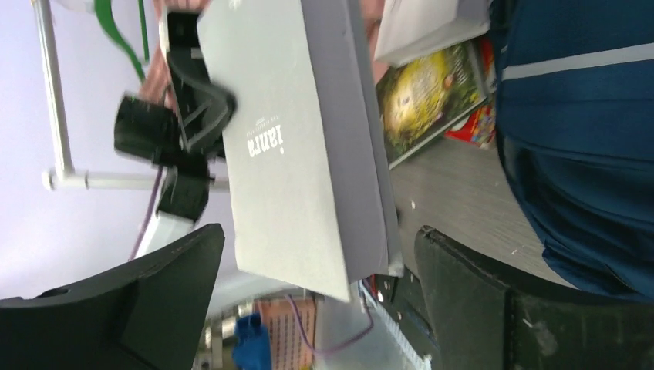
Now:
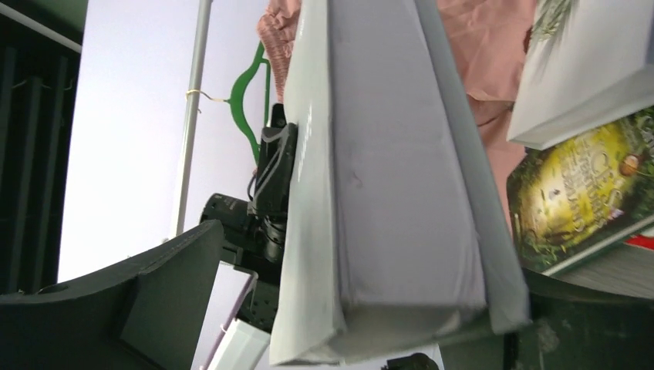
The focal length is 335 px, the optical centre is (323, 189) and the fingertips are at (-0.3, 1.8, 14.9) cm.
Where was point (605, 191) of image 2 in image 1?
[434, 100]
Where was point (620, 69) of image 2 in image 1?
[444, 17]
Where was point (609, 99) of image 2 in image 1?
[439, 35]
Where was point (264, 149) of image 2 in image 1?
[179, 86]
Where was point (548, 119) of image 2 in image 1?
[403, 45]
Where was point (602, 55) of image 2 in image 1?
[436, 3]
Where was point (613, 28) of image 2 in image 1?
out of view
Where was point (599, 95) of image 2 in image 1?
[434, 32]
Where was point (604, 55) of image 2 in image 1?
[437, 2]
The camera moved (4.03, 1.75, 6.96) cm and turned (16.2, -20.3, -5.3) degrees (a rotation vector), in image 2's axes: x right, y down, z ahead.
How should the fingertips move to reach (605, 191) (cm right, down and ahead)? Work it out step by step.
Match in image 1: (434, 100)
Lens distortion: small
Corrected for the turn = (434, 100) rotated by (-16.2, 20.3, 5.3) degrees = (589, 208)
Disparity in y = 208 - 191 = 17 px
Pixels from centre = 208 - 189 = 19 px
Depth = (focal length * move down - pixels from centre * move ahead) / disparity = (335 * 1.75 - 19 * 6.96) / 17 = (586.25 - 132.24) / 17 = 454.01 / 17 = 26.7 cm
Right of the camera ~ 22.9 cm
Down from the camera ~ 0.2 cm
Offset = (right, down, depth) - fingertips = (22.9, 0.2, 26.7) - (-0.3, 1.8, 14.9) = (23.2, -1.6, 11.8) cm
Would the fingertips close on that exact spot? no
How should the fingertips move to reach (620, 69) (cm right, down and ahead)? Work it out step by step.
Match in image 1: (444, 17)
Lens distortion: small
Corrected for the turn = (444, 17) rotated by (-16.2, 20.3, 5.3) degrees = (597, 119)
Disparity in y = 119 - 69 = 50 px
Pixels from centre = 119 - 189 = -70 px
Depth = (focal length * move down - pixels from centre * move ahead) / disparity = (335 * 1.75 - (-70) * 6.96) / 50 = (586.25 - (-487.2)) / 50 = 1073.45 / 50 = 21.5 cm
Right of the camera ~ 19.4 cm
Down from the camera ~ -7.8 cm
Offset = (right, down, depth) - fingertips = (19.4, -7.8, 21.5) - (-0.3, 1.8, 14.9) = (19.7, -9.6, 6.6) cm
Would the fingertips close on that exact spot? no
